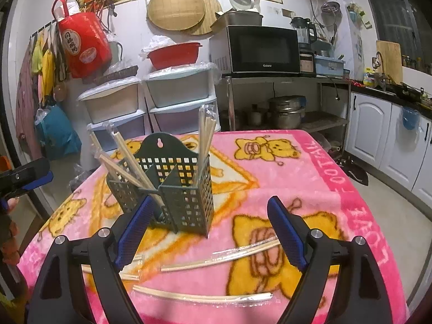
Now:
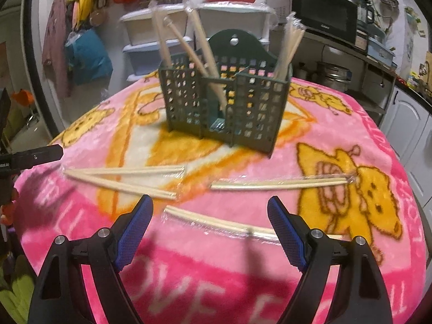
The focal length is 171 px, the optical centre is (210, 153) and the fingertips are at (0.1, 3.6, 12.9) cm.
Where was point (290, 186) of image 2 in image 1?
[223, 260]
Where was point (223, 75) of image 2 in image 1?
[159, 173]
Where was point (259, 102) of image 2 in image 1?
[183, 203]
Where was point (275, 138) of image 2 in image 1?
[207, 222]
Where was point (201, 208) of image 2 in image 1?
[156, 285]
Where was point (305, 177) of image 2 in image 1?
[238, 249]
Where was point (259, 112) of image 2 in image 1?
[186, 210]
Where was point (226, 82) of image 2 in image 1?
[155, 192]
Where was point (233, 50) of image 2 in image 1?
[161, 151]
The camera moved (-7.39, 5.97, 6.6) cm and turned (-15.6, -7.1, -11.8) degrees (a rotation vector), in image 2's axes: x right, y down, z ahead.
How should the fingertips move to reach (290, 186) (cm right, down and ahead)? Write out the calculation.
Same point in image 1: (223, 260)
Lens distortion: too large to triangulate
Depth by eye ≈ 18.3 cm
Right of the camera ≈ 9.4 cm
Down from the camera ≈ 3.9 cm
From the fingertips = (right, down, depth) − fingertips = (9.4, 3.9, 18.3) − (0.1, 3.6, 12.9) = (9.3, 0.3, 5.4) cm
Is that point where the fingertips would close? no
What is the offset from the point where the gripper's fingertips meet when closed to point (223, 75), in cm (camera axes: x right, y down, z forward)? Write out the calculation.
Same point in image 1: (159, 173)
Lens distortion: too large to triangulate
Depth by eye ≈ 25.4 cm
Right of the camera ≈ 2.2 cm
Down from the camera ≈ -12.7 cm
From the fingertips = (right, down, depth) − fingertips = (2.2, -12.7, 25.4) − (0.1, 3.6, 12.9) = (2.1, -16.3, 12.5) cm
Is that point where the fingertips would close? no
